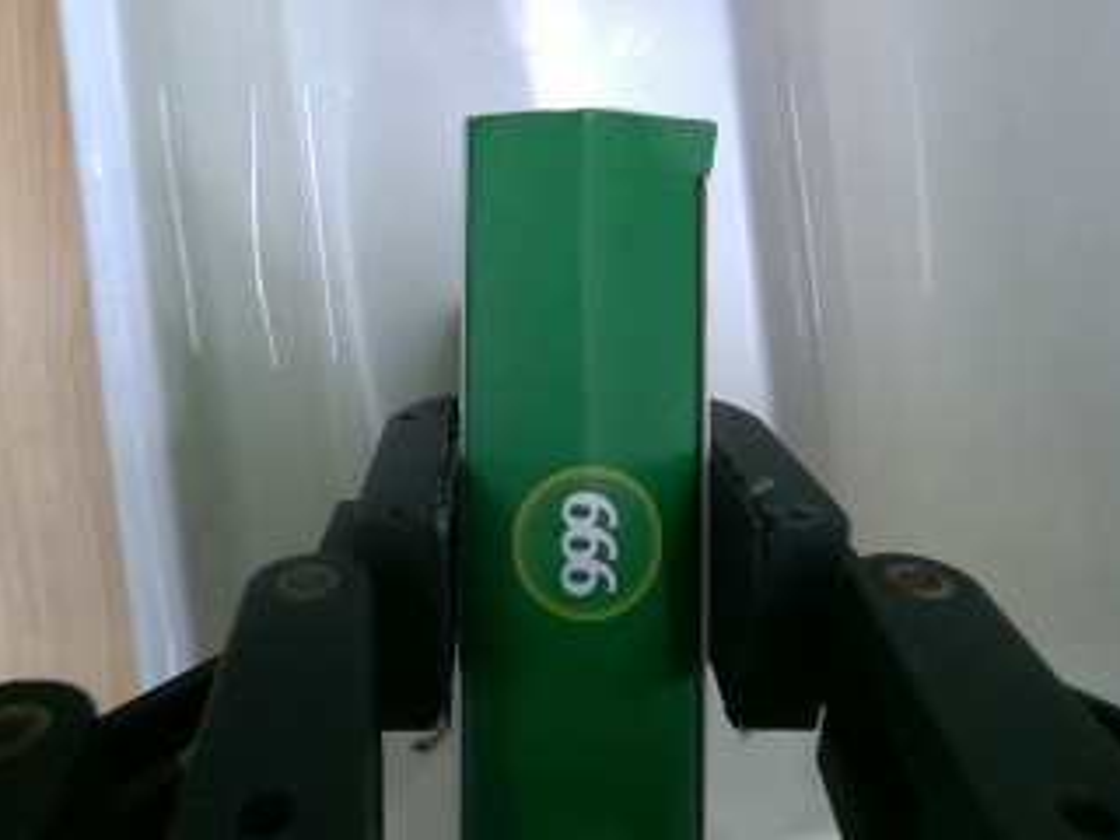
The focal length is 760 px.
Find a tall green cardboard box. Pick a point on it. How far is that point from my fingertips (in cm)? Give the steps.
Where the fingertips would meet: at (566, 463), depth: about 11.2 cm
Tall green cardboard box: at (582, 670), depth: about 8.4 cm
Forward = object depth - fingertip depth = 8.4 - 11.2 = -2.8 cm
Right of the fingertips: about 0.0 cm
Down from the fingertips: about 2.1 cm
Distance = sqrt(forward^2 + right^2 + down^2) = sqrt((-2.8)^2 + 0.0^2 + 2.1^2) = 3.5 cm
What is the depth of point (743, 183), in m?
0.234
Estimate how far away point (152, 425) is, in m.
0.217
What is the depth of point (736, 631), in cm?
8.0
